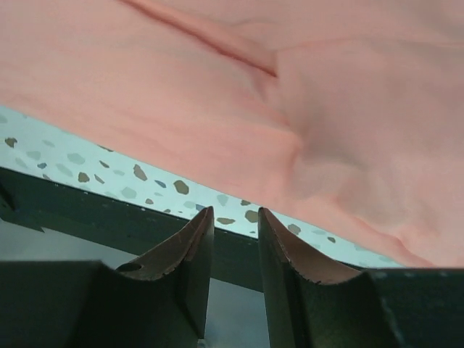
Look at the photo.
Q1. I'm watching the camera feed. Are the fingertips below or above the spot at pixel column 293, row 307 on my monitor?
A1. above

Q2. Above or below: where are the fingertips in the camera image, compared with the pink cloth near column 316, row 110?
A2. below

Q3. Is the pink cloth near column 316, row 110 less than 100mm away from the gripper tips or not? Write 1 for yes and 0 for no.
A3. 1

